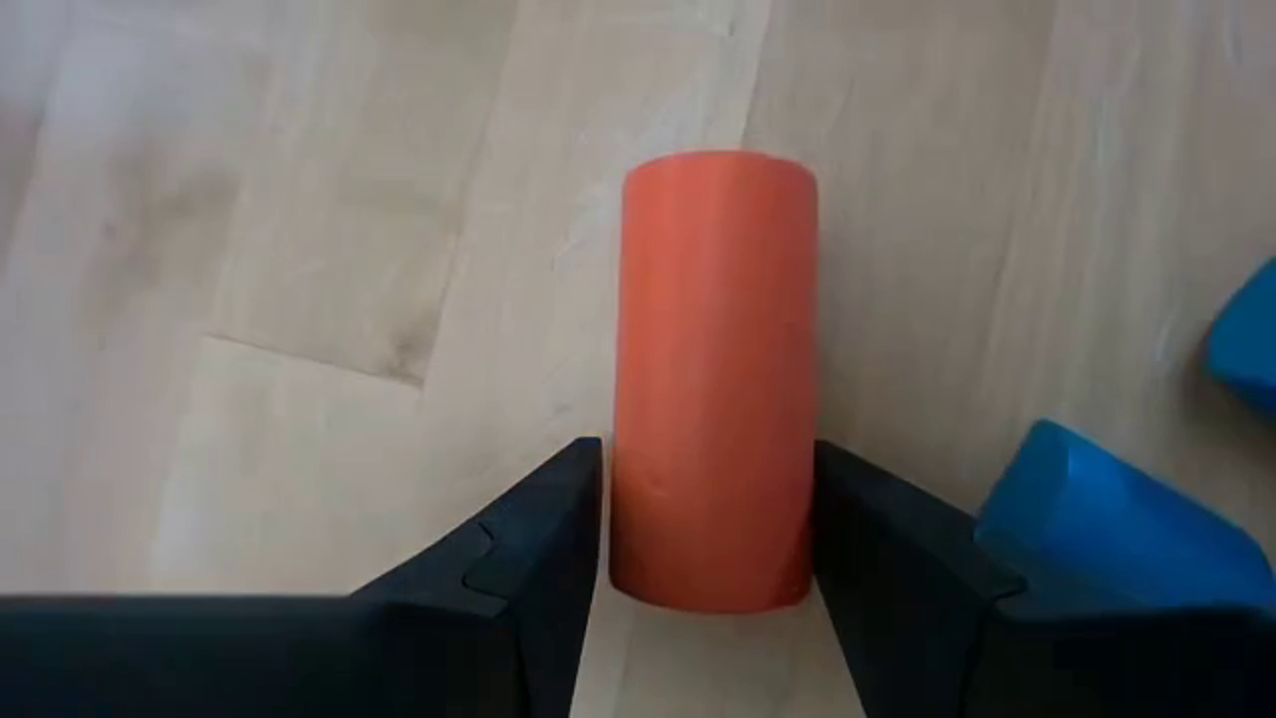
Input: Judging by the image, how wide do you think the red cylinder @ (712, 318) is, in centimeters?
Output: Close to 2.7 centimeters.
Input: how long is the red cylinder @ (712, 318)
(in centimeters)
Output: It measures roughly 5.8 centimeters.
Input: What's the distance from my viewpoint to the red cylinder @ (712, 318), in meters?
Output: It's 0.081 meters away.
